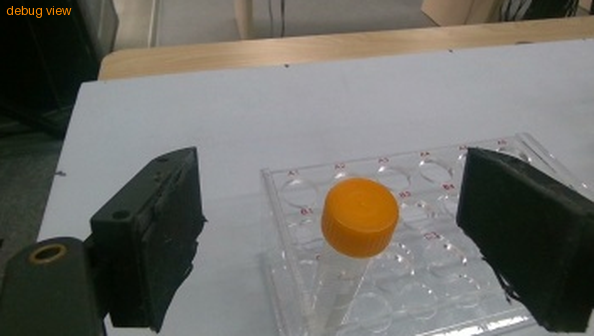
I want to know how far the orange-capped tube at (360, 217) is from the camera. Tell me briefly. It's 0.098 metres away.
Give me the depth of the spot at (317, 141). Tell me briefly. About 0.303 metres from the camera.
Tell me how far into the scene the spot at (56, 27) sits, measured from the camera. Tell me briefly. Roughly 1.139 metres.
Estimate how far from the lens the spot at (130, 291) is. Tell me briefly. Approximately 0.067 metres.
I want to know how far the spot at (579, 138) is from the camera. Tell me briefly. I'd say 0.327 metres.
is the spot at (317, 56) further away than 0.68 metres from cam no
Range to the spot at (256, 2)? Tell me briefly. It's 1.619 metres away.
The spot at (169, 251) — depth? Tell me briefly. 0.075 metres from the camera.
